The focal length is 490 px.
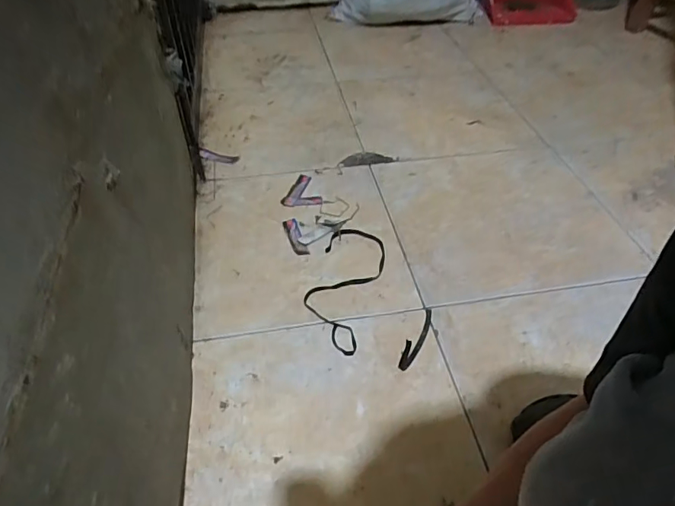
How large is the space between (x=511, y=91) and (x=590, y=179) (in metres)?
0.411

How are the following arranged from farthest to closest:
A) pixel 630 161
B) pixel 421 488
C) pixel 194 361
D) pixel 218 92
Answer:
1. pixel 218 92
2. pixel 630 161
3. pixel 194 361
4. pixel 421 488

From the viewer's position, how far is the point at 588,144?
1114 mm

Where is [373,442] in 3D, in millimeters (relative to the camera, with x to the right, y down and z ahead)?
(43, 229, 578)

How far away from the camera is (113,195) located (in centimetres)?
44.2

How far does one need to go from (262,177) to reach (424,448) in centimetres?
60.9

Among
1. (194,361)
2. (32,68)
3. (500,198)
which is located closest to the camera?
(32,68)

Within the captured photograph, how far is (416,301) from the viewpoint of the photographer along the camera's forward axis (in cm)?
74.7

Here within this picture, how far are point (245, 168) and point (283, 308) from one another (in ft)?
1.275

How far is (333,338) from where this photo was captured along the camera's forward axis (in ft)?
2.282

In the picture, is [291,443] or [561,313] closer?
[291,443]

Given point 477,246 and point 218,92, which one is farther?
point 218,92

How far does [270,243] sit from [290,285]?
0.117 m

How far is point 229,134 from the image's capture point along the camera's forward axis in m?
1.103

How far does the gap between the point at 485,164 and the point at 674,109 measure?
0.658 meters

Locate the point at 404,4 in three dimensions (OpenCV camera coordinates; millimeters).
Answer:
(225, -828, 1686)

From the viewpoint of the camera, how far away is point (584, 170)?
3.372 ft

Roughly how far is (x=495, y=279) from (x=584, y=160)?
1.514ft

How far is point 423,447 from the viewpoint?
0.574 meters

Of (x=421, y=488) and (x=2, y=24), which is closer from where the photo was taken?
(x=2, y=24)

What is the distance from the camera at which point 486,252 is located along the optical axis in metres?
0.822

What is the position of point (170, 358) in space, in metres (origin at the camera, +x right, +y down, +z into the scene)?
(-0.190, 0.121, 0.557)

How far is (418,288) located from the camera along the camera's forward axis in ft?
2.512
